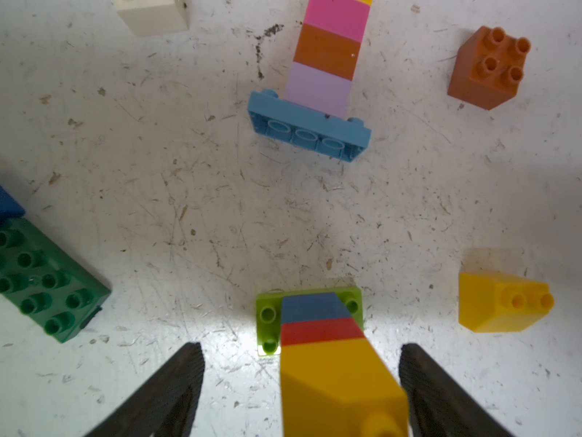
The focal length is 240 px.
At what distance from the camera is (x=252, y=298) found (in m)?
0.149

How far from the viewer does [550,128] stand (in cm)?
15.5

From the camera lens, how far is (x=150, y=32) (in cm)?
14.8

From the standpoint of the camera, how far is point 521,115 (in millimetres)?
155

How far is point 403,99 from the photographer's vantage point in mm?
153

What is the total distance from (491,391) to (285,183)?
184mm

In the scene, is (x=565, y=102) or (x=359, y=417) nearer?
(x=359, y=417)

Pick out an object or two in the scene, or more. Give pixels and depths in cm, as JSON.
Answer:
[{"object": "loose yellow sloped brick", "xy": [501, 303], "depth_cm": 12.5}]

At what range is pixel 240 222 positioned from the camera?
150mm

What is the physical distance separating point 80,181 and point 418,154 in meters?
0.206

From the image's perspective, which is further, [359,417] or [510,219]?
[510,219]

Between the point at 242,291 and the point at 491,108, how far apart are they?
0.194 meters

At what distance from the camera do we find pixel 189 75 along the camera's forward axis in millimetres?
150

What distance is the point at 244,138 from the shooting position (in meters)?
0.150

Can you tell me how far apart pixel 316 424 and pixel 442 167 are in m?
0.152

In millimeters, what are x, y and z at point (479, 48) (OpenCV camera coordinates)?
(110, -92, 136)

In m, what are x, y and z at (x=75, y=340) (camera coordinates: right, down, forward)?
(-0.125, 0.067, 0.147)
